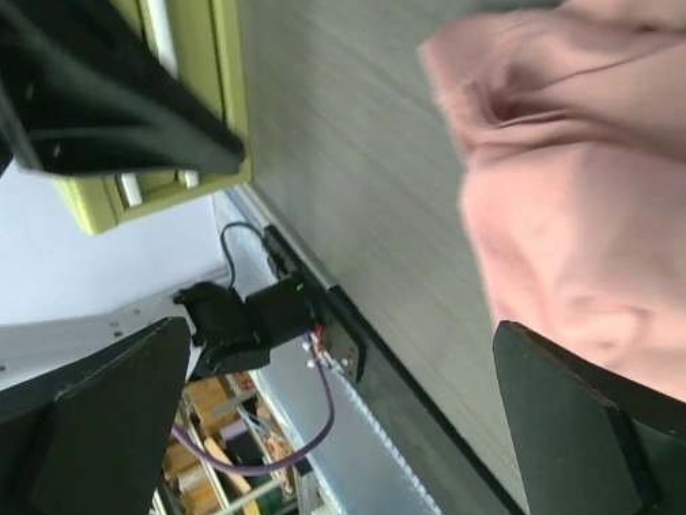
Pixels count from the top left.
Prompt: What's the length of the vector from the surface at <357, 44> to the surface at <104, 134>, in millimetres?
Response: About 179 millimetres apart.

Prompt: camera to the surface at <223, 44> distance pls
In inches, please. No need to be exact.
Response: 19 inches or so.

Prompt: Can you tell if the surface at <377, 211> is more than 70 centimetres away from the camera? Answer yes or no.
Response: No

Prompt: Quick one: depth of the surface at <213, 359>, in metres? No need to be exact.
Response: Somewhere near 0.48 metres.

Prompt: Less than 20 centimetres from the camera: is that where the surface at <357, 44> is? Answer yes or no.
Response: No

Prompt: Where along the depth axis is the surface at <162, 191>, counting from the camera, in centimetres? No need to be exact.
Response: 57 centimetres from the camera.

